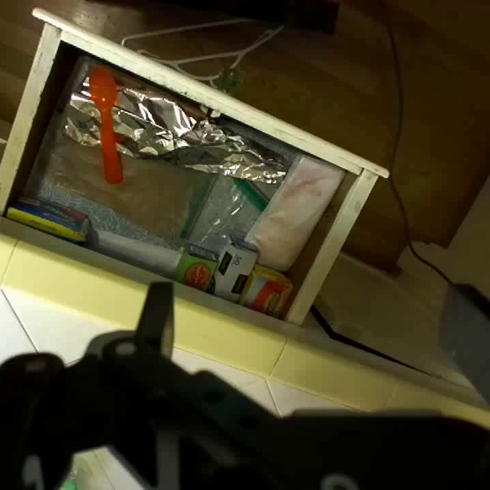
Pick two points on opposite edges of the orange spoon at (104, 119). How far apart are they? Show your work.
Physical size ≈ 14.6 cm
Edge pixels: (102, 67), (108, 182)
Size in the image = √((108 − 102)² + (182 − 67)²) = 115 px
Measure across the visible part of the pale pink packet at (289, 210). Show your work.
Physical size ≈ 7.2 cm
Edge pixels: (271, 199), (316, 226)
Size in the image = √((316 − 271)² + (226 − 199)²) = 52 px
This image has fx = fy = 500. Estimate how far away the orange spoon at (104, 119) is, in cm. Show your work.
Depth = focal length × physical size / size in the image = 500 × 14.6 / 115 = 63.5 cm
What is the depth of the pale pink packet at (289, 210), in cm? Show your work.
Depth = focal length × physical size / size in the image = 500 × 7.2 / 52 = 69.2 cm
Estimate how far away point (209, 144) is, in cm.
65.6
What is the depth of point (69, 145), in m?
0.657
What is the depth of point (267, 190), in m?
0.700
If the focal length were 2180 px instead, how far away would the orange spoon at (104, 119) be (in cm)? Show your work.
Depth = focal length × physical size / size in the image = 2180 × 14.6 / 115 = 276.8 cm
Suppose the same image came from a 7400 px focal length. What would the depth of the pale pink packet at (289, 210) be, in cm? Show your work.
Depth = focal length × physical size / size in the image = 7400 × 7.2 / 52 = 1024.6 cm
